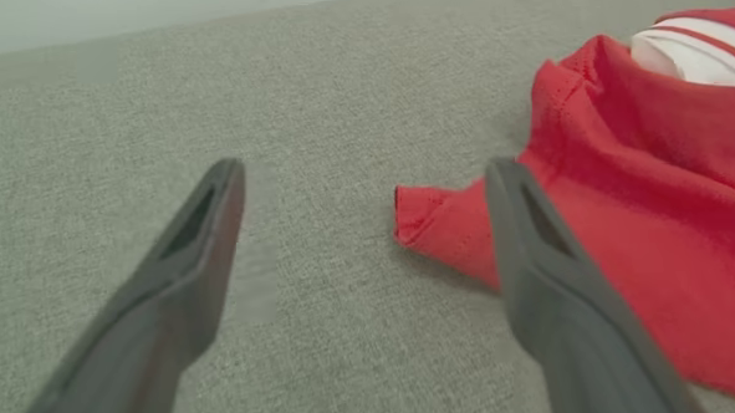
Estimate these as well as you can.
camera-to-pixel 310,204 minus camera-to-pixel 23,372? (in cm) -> About 5cm further away.
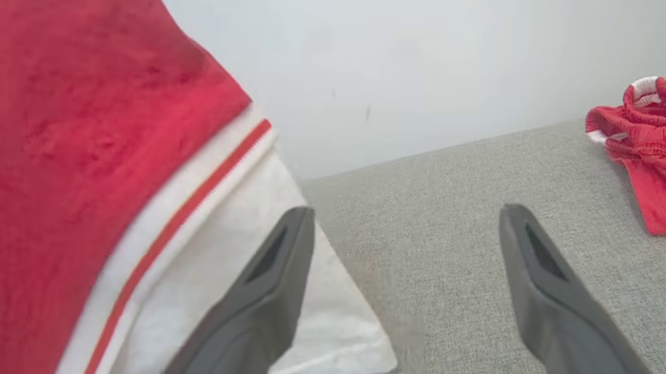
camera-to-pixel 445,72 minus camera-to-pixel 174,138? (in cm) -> About 36cm further away.
